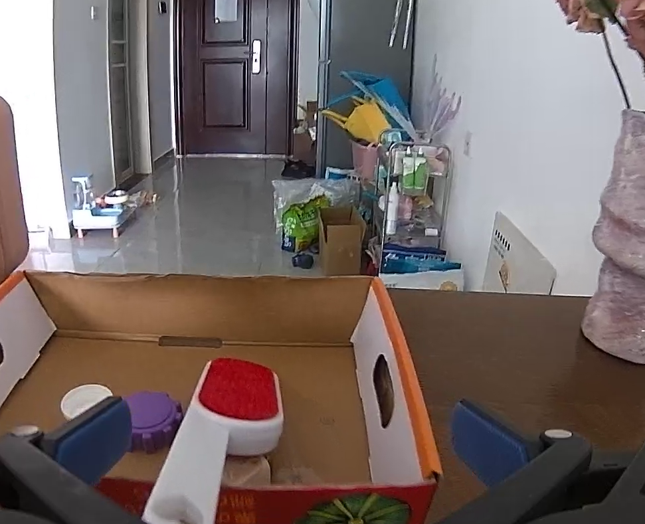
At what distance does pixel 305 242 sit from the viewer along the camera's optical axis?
2.541 metres

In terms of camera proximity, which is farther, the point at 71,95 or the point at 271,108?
the point at 271,108

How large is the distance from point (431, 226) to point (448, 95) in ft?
1.886

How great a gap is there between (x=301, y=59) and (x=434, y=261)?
3233 mm

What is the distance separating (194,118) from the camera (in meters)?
4.546

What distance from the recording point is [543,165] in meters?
1.144

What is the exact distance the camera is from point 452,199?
192.3 cm

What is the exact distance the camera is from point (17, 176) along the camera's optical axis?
49.1cm

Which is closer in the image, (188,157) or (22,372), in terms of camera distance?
(22,372)

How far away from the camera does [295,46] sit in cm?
430.4

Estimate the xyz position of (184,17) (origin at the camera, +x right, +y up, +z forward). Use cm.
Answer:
(-126.2, 232.7, 414.4)

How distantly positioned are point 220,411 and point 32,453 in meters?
0.192

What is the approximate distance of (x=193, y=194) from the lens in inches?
140.71

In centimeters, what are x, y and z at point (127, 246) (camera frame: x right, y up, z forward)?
(-110.4, 9.4, 266.6)

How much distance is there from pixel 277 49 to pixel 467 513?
4.726m

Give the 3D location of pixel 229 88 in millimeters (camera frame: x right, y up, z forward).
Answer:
(-864, 1653, 4443)

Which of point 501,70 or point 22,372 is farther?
point 501,70

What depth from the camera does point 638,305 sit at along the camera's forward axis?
41.4 centimetres

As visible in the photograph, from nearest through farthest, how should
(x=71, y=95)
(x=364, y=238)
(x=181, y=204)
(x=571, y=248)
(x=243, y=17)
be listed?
(x=571, y=248)
(x=364, y=238)
(x=71, y=95)
(x=181, y=204)
(x=243, y=17)

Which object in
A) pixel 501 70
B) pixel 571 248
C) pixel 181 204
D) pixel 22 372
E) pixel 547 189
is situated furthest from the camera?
pixel 181 204

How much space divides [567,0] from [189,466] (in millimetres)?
495

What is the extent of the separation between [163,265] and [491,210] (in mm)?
1660

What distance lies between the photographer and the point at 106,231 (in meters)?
2.864
